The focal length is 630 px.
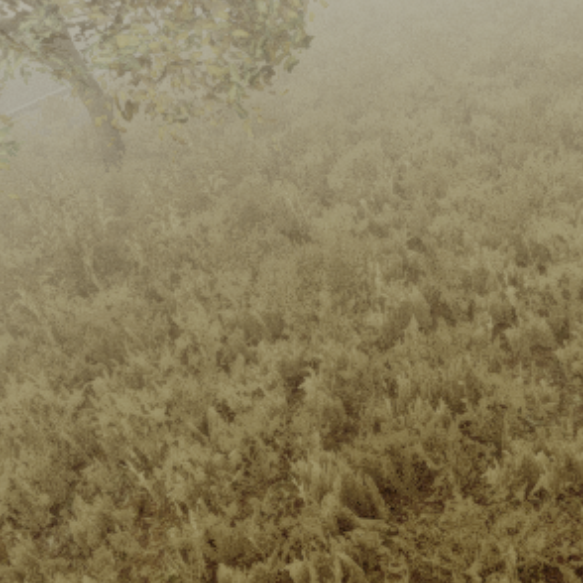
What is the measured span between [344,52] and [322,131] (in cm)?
571

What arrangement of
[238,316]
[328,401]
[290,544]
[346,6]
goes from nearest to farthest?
[290,544] < [328,401] < [238,316] < [346,6]

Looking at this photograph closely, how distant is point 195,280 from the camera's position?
6132mm

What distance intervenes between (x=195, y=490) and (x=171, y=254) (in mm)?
2926

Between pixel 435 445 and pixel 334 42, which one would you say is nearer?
pixel 435 445

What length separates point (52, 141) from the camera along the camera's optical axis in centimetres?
1180

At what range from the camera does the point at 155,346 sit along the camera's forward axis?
595cm

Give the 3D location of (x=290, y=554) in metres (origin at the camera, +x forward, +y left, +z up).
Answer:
(3.68, -0.01, -1.41)

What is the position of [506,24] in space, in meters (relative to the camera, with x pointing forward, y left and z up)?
(10.70, -3.88, 4.82)

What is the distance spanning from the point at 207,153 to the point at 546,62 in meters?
4.84

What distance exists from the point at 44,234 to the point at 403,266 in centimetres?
409

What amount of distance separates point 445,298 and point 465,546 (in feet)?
7.19

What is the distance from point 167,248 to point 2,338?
5.57ft

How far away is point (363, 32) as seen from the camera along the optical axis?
43.8 ft

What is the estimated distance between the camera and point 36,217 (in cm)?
722

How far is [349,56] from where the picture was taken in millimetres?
11363

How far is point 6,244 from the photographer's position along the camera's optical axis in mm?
7829

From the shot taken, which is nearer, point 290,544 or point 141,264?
point 290,544

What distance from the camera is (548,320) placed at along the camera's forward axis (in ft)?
15.6

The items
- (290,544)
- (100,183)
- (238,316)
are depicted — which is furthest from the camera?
(100,183)

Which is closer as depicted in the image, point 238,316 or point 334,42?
point 238,316

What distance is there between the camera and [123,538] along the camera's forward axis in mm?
4348

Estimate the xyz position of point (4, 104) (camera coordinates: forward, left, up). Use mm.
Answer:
(15458, 6924, 4647)
